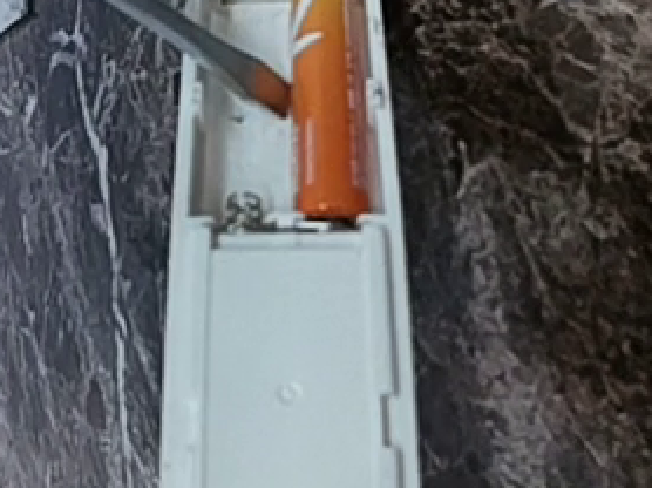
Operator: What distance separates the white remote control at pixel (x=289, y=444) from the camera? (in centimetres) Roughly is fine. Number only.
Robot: 9
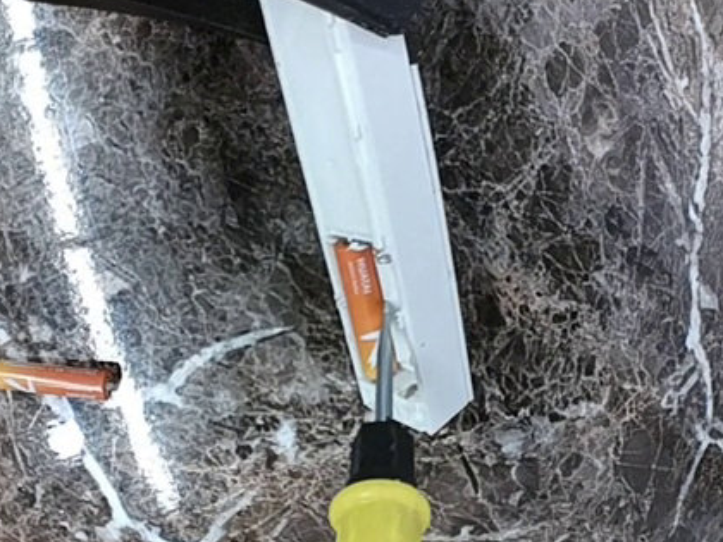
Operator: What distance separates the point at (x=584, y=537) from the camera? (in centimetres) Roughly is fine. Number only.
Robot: 21
